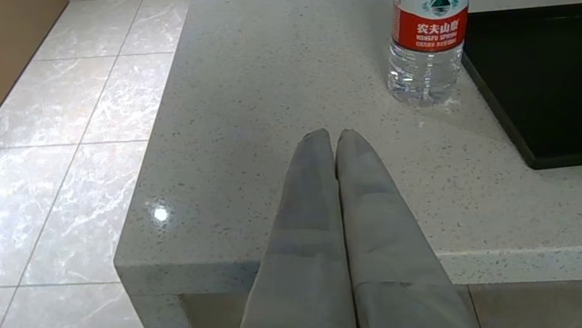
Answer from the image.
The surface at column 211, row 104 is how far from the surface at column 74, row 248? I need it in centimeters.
124.3 centimeters
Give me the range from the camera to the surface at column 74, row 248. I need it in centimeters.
157.0 centimeters
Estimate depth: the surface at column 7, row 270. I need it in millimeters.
1517 millimeters
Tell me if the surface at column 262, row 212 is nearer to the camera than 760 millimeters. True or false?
true
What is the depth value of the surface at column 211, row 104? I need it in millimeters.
521 millimeters
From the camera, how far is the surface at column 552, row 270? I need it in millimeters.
382 millimeters
